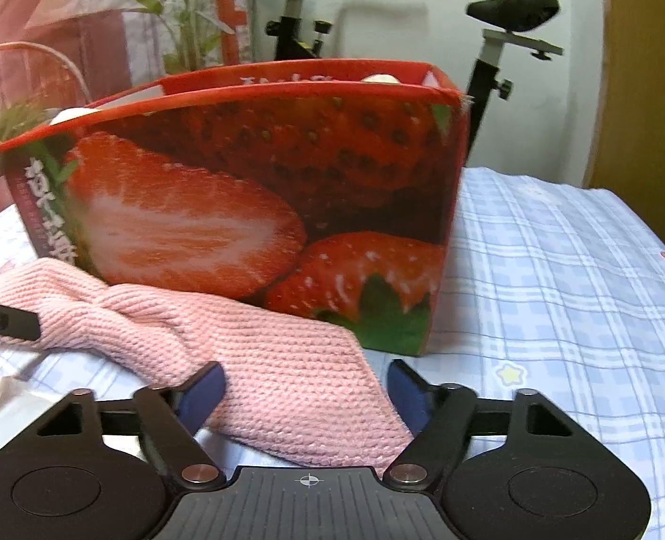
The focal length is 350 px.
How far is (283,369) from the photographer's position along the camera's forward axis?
134mm

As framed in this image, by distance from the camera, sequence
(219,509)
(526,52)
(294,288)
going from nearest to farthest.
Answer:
1. (219,509)
2. (294,288)
3. (526,52)

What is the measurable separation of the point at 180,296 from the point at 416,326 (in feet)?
0.386

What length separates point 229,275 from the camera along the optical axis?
17.0 centimetres

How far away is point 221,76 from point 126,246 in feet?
0.774

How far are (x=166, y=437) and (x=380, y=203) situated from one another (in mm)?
104

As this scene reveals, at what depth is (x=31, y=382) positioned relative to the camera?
14.9cm

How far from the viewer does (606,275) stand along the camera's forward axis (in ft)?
0.729

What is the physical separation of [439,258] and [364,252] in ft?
0.101

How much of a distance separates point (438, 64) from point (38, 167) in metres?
1.151

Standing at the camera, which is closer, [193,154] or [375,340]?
[193,154]

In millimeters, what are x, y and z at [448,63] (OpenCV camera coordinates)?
(384, -669, 960)

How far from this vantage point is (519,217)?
0.963 ft

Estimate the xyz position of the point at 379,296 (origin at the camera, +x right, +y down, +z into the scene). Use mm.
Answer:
(21, 12, 156)

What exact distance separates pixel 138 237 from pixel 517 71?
1153mm

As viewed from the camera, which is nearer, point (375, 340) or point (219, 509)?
point (219, 509)

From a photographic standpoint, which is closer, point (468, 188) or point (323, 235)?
point (323, 235)

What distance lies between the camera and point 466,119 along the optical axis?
0.348 ft

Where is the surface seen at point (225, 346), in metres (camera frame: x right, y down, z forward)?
(-0.043, 0.031, 0.138)

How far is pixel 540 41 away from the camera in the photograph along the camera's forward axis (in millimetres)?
591

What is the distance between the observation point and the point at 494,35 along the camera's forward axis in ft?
2.099

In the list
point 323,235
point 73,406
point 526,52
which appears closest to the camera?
point 73,406

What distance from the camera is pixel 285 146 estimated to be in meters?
0.124
